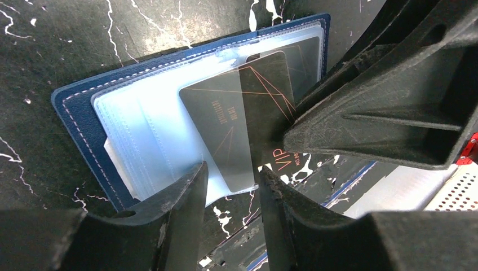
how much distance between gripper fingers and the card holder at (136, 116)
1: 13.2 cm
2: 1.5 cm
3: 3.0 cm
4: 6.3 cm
4
